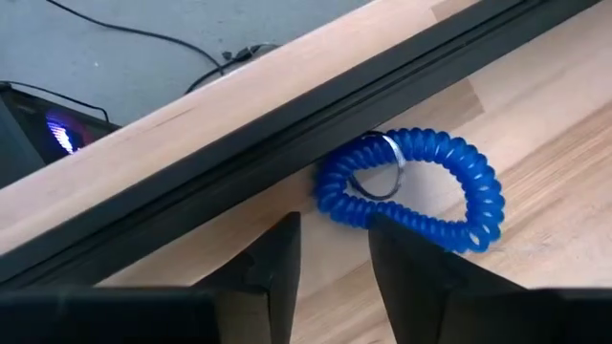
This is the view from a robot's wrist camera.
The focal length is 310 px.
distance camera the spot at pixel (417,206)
117 mm
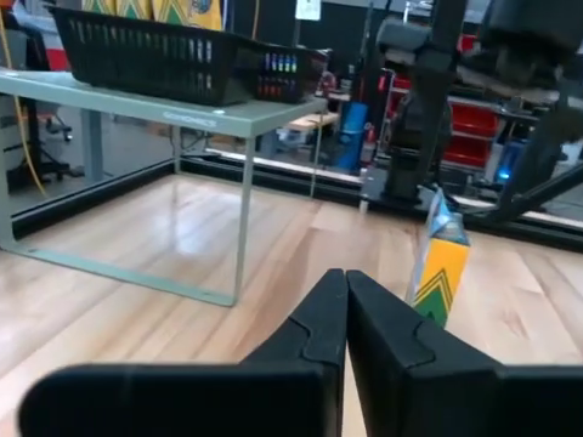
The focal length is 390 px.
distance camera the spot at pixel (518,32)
227 mm
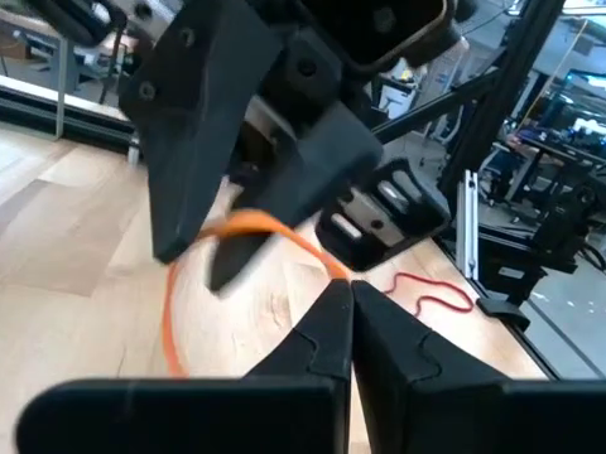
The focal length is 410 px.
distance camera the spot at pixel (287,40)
149 mm
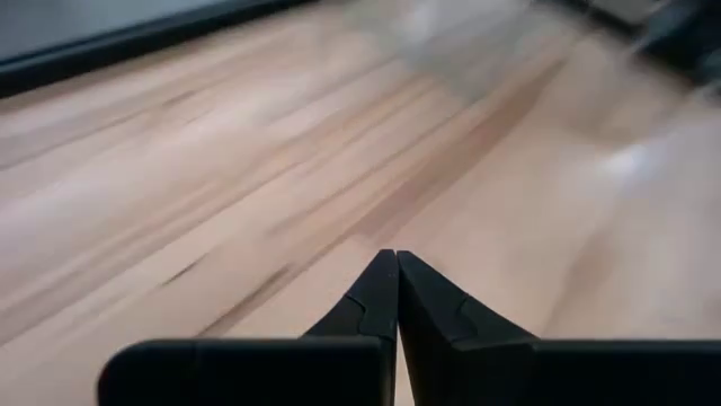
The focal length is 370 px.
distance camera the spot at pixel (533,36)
499 mm
